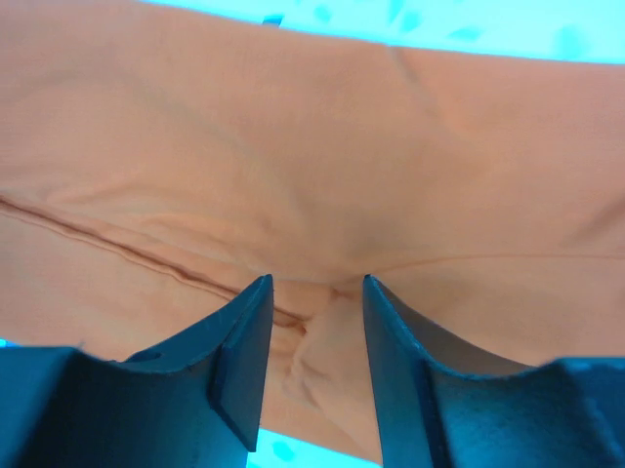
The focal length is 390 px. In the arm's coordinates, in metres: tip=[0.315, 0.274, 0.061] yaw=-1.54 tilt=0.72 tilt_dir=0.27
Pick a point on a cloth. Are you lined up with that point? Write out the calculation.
Cloth: pixel (189, 153)
Going straight down, the gripper lands at: (338, 256)
Offset right in the picture ≈ -0.080 m
Offset up in the picture ≈ 0.054 m
Picture right, in the arm's axes = (cos(yaw), sin(yaw)) = (cos(-1.54), sin(-1.54)) = (0.031, -1.000)
Picture up, in the arm's axes = (-sin(yaw), cos(yaw)) = (1.000, 0.031)
Move = offset right × picture right + offset up × picture up = -0.080 × (0.031, -1.000) + 0.054 × (1.000, 0.031) = (0.052, 0.082) m
Target = tip + move = (0.315, 0.274) + (0.052, 0.082) = (0.367, 0.356) m
Distance to move = √(0.052² + 0.082²) = 0.097 m
Lined up (within 0.02 m)? 0.097 ≥ 0.02, so no
